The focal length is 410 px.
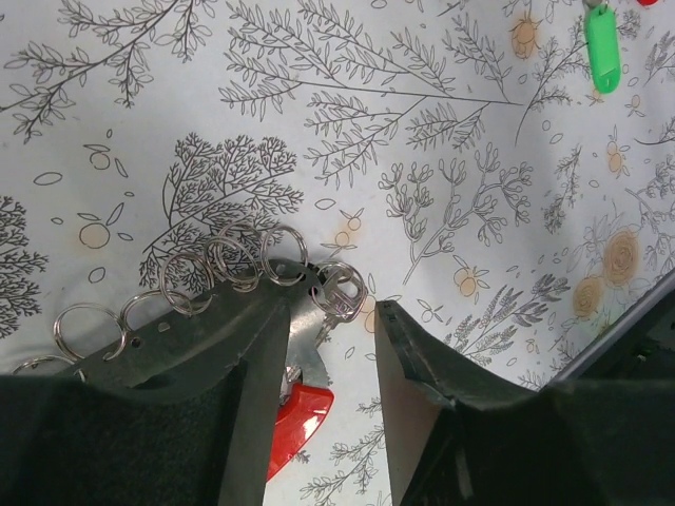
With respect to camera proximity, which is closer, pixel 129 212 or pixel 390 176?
pixel 129 212

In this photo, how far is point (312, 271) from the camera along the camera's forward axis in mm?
175

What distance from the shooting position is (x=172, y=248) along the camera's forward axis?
0.153m

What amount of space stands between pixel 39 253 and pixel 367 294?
0.421 feet

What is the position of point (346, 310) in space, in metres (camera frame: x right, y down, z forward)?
(0.003, 0.024, 0.189)

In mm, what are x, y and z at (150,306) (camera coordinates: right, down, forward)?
(-71, 18, 152)

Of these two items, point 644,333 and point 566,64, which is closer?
point 566,64

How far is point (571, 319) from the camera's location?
0.862 ft

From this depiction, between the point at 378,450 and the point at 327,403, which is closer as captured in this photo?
the point at 327,403

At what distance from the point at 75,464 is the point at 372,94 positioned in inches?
6.91

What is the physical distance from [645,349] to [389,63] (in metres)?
0.259

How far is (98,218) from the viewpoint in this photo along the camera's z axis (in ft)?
0.463

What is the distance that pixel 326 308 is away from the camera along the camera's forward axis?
0.601 feet

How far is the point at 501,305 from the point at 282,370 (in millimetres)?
153

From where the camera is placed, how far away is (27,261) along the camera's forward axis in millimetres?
134

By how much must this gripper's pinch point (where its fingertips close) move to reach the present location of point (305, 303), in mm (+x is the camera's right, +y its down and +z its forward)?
(-11, 0, 26)

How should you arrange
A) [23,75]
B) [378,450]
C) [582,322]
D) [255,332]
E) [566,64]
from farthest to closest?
[582,322] > [566,64] > [378,450] > [23,75] > [255,332]

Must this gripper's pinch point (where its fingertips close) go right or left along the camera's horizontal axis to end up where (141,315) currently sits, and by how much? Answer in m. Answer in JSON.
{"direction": "left", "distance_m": 0.070}

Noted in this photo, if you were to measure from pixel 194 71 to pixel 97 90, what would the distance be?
33 millimetres

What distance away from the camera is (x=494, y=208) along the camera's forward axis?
22.1cm

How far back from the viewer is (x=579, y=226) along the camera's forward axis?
10.01 inches

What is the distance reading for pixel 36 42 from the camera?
5.03 inches

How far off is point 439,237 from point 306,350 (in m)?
0.087

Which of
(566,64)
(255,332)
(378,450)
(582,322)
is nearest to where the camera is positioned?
(255,332)

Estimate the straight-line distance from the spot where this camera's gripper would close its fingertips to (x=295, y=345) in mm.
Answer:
39

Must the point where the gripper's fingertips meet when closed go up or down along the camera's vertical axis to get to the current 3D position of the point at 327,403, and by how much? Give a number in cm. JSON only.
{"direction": "down", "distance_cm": 4.5}

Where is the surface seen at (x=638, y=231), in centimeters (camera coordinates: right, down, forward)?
(20.9, -1.9, 28.3)
